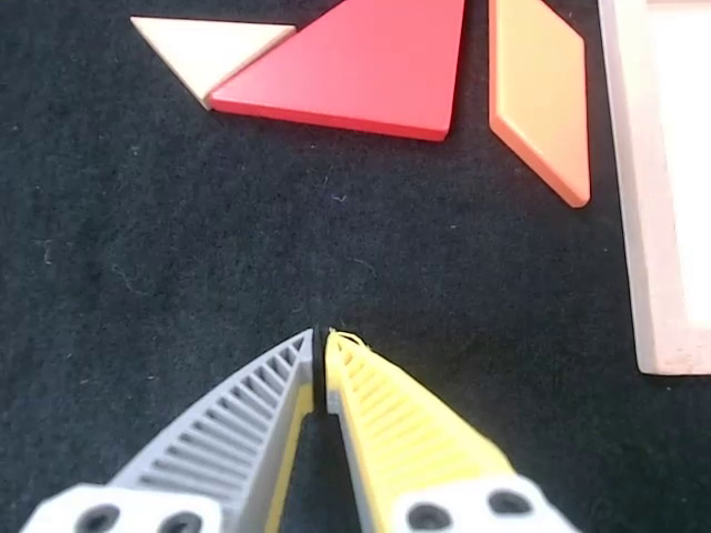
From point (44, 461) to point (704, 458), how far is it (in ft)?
0.60

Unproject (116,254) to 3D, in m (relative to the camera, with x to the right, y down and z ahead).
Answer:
(-0.066, -0.002, 0.148)

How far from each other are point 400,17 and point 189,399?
127 mm

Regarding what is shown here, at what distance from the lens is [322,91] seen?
14.9 cm

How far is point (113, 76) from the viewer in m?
0.15

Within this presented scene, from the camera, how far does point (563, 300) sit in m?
0.14

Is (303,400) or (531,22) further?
(531,22)

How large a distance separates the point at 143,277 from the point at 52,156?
0.153 feet

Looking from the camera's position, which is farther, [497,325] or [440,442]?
[497,325]

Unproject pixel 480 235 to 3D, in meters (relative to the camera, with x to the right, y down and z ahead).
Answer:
(0.039, -0.007, 0.146)

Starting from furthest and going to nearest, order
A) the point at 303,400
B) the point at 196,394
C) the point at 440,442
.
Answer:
the point at 196,394
the point at 303,400
the point at 440,442

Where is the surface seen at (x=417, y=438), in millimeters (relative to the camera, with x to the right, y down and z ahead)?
(13, 32, 91)

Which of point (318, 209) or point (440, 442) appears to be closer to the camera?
point (440, 442)

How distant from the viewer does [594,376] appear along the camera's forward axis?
140 mm

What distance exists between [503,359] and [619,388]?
0.03 m

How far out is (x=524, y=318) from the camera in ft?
0.47

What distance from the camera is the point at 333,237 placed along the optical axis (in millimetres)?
147

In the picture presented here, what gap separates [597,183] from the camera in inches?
5.76

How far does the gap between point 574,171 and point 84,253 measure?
0.466 ft

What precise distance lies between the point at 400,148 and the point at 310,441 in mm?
87

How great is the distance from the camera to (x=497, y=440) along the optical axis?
0.14m

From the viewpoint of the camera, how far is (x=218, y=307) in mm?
145

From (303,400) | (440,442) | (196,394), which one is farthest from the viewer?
(196,394)
